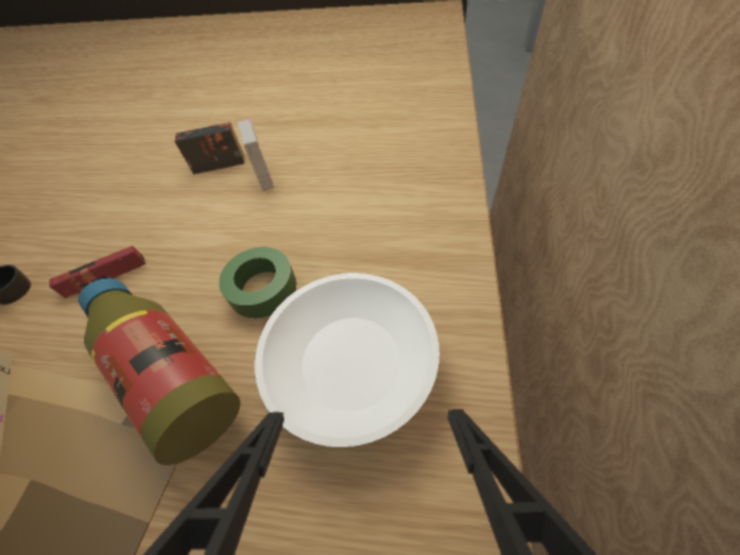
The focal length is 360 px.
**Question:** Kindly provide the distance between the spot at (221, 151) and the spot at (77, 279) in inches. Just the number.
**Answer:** 6.8

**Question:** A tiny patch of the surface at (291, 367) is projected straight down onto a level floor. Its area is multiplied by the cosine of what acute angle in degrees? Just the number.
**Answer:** 40

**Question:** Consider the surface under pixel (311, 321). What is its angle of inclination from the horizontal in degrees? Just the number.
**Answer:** 41

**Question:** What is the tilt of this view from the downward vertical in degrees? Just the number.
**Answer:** 36

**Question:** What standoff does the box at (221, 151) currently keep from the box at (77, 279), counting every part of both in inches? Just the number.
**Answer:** 4.4

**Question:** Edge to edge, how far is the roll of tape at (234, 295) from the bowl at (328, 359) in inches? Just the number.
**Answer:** 0.7

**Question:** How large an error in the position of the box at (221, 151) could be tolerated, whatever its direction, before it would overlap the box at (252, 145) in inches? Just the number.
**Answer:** 0.7

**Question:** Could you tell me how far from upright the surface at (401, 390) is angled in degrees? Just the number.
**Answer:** 49

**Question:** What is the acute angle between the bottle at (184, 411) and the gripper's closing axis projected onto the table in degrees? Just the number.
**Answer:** 44

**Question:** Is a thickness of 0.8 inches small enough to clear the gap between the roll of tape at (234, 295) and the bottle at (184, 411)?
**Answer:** yes

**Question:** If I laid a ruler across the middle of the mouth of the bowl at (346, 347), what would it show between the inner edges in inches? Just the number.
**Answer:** 4.1

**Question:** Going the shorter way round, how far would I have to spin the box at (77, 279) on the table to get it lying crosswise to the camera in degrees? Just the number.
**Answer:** 29

